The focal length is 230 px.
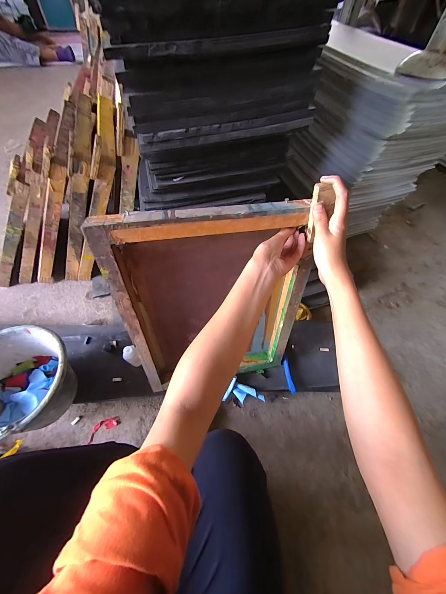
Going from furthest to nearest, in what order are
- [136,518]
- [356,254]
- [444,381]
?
[356,254] > [444,381] > [136,518]

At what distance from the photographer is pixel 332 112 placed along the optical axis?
0.722 m

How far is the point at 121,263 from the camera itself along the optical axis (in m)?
0.368

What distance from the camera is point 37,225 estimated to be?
68.1 centimetres

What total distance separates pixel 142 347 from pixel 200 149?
411 mm

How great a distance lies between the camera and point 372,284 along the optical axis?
909 millimetres

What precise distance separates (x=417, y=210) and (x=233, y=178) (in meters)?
1.216

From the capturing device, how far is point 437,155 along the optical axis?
0.688 m

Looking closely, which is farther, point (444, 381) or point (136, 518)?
point (444, 381)

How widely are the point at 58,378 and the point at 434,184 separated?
2.006 meters

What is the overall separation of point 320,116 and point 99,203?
747mm

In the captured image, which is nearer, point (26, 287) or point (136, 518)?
point (136, 518)

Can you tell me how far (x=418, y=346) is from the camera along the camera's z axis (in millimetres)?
785

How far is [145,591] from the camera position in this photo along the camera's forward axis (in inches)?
5.20

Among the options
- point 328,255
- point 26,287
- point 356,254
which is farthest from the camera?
point 356,254

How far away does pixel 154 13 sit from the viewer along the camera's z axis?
0.257 metres

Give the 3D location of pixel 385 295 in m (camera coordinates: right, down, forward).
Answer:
(0.620, -0.006, 0.880)

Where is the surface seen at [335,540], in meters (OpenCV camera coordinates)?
(0.260, 0.565, 0.533)

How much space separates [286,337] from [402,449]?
0.354 m

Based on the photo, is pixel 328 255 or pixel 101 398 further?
pixel 101 398

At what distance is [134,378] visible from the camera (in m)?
0.635

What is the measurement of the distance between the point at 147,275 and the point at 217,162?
27.3cm

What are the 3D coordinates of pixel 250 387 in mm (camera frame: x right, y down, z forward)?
(74, 243, 619)
